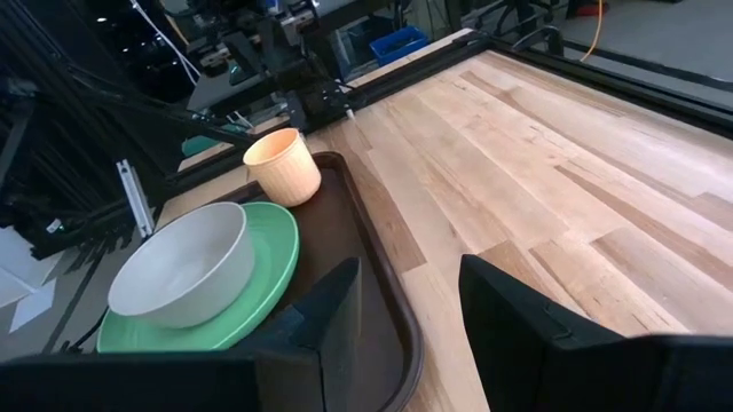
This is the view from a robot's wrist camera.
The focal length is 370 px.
(1) how far away is the point at (79, 76) from the camera in this shot
Use centimeters. Just the number.
Solution: 63.4
(2) Need the farther of the point at (455, 53) and the point at (343, 205) from the camera.
Solution: point at (455, 53)
(3) Estimate the camera's range to the point at (560, 175). Use centimeters. Just the number.
Solution: 41.1
(4) Distance of the point at (273, 72) from the lens, in centimeters? Just the number.
Solution: 51.0
(5) camera to the point at (607, 214) distance pls
Use centimeters. Just the number.
Solution: 35.0
